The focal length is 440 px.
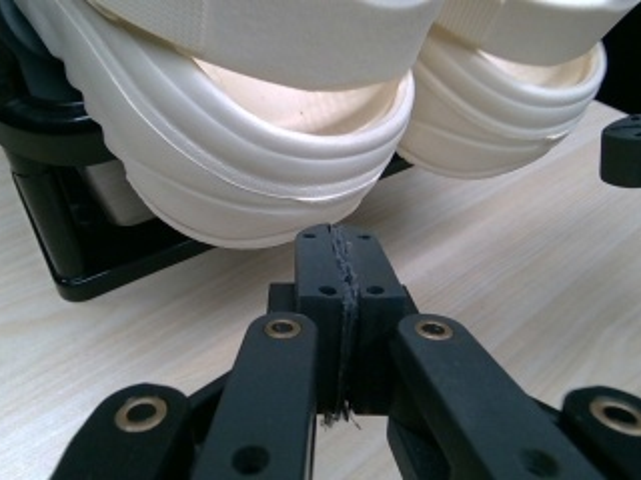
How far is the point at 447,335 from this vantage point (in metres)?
0.073

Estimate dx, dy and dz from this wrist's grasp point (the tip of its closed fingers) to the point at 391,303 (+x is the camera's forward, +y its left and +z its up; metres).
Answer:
(-0.035, -0.009, -0.004)

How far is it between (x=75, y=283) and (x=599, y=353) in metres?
0.278

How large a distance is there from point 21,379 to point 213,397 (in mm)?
175

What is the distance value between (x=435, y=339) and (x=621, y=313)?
24.7 cm

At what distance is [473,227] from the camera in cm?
30.1

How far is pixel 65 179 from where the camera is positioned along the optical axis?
0.187m

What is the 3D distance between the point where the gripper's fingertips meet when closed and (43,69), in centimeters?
13.5

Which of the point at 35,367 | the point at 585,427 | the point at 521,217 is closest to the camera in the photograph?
the point at 585,427

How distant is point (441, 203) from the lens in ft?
1.038

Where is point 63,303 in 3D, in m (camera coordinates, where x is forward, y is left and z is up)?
(0.218, 0.134, -0.033)

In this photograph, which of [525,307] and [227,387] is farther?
[525,307]

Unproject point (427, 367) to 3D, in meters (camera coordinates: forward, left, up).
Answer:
(0.065, -0.016, -0.019)

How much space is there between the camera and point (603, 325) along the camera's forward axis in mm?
253

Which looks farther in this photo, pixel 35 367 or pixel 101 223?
pixel 101 223

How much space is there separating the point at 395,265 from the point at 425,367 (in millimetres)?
204

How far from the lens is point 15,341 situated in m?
0.200

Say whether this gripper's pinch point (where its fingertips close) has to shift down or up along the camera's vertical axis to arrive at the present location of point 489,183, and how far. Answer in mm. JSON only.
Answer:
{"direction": "up", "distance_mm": 52}

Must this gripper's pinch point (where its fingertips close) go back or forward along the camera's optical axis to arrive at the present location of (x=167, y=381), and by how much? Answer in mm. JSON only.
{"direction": "forward", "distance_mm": 83}

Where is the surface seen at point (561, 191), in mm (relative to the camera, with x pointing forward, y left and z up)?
(346, -186, 38)

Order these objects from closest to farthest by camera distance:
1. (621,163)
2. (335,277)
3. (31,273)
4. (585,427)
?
(585,427)
(335,277)
(621,163)
(31,273)

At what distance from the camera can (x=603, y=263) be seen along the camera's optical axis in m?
0.292

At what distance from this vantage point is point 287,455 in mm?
49

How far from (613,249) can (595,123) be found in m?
0.194

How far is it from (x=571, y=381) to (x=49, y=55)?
276 millimetres

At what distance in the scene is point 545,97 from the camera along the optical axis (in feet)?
0.521

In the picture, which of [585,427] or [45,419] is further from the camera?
[45,419]
